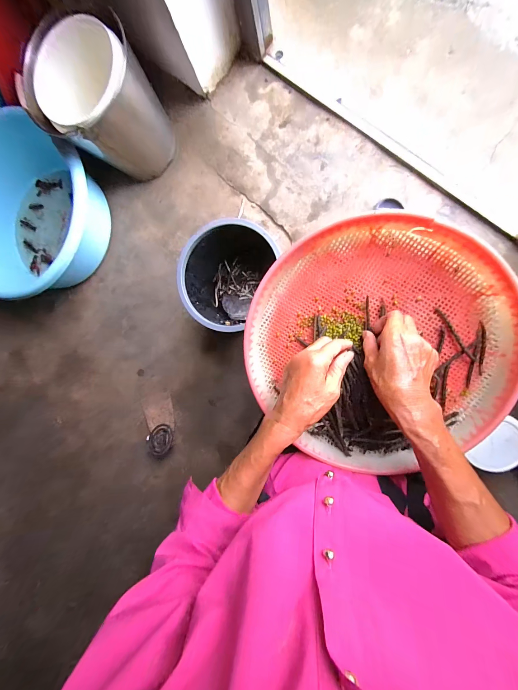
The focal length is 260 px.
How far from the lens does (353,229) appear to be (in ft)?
1.190

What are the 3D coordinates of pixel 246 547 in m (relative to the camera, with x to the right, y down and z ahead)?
(-0.011, 0.179, 0.228)

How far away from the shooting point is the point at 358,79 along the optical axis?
0.750 metres

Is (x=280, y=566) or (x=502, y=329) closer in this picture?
(x=280, y=566)

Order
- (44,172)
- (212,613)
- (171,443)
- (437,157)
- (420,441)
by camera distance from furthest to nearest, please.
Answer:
(44,172), (171,443), (437,157), (420,441), (212,613)

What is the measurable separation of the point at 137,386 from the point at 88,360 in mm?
308

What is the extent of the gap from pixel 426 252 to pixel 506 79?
82.6cm

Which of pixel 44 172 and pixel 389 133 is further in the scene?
pixel 44 172

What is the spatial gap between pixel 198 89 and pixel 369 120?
520mm

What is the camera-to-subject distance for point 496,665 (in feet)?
0.527

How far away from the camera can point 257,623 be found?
6.88 inches

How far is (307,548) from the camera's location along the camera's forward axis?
8.79 inches

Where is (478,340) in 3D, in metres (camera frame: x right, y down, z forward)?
(0.298, -0.006, 0.352)

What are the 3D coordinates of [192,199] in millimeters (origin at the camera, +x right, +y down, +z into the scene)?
(-229, -500, 910)

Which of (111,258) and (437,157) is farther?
(111,258)

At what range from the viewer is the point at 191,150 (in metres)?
0.894

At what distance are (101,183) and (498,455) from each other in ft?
4.832

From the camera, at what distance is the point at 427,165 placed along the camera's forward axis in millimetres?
720

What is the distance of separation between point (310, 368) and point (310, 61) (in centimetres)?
99.9

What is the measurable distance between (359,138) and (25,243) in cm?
123.9

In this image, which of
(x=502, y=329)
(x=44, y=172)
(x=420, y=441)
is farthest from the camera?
(x=44, y=172)

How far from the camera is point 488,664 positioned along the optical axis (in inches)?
6.36

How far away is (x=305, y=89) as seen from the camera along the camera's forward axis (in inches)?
30.46
